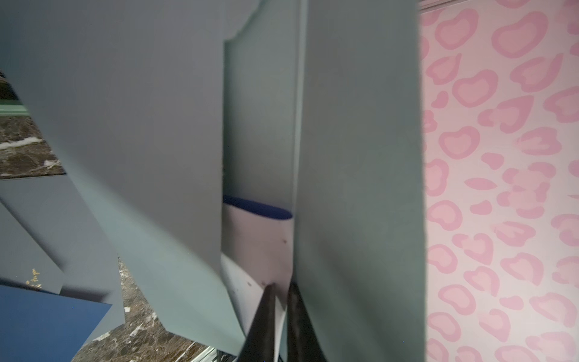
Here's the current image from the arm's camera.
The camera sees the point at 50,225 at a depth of 9.2in.
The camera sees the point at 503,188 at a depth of 17.0in.
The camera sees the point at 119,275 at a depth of 11.6in.
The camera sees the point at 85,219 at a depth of 10.1in.
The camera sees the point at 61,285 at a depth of 9.8in.
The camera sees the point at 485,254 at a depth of 18.3in.
